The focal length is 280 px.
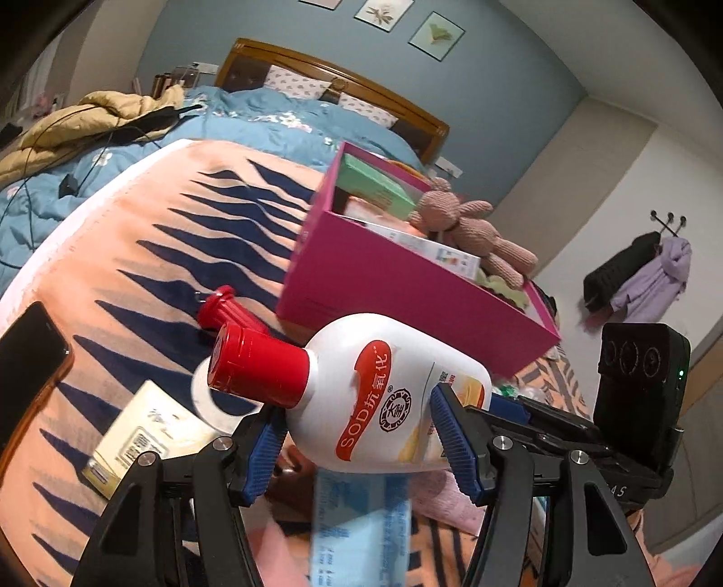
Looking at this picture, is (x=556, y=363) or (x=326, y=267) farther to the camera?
(x=556, y=363)

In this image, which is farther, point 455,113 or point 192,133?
point 455,113

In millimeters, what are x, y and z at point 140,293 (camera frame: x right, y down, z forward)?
(-175, -20, 167)

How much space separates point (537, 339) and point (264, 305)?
0.892ft

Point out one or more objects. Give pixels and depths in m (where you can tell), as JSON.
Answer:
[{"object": "blue packet", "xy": [362, 519]}, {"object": "phone", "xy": [27, 361]}, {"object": "red cap", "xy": [258, 366], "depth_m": 0.079}, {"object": "pink box", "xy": [407, 289], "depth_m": 0.206}, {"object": "white lotion bottle", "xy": [380, 389], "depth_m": 0.098}, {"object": "cream carton", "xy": [136, 434], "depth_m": 0.099}]

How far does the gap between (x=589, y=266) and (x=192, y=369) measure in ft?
6.598

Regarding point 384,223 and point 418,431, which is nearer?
point 418,431

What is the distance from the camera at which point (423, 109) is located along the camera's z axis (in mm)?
1642

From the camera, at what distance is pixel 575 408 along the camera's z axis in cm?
42.9

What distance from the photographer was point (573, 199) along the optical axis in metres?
1.492

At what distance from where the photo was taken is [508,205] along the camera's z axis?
2132mm

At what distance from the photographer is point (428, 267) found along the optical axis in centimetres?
19.0

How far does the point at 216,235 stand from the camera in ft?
0.805

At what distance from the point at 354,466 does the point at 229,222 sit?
27.0cm

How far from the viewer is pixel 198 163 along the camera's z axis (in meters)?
0.316

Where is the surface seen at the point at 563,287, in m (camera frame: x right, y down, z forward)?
(1.345, -0.209, 1.516)

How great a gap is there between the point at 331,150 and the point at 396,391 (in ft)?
3.818

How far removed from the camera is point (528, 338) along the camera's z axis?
0.253 meters
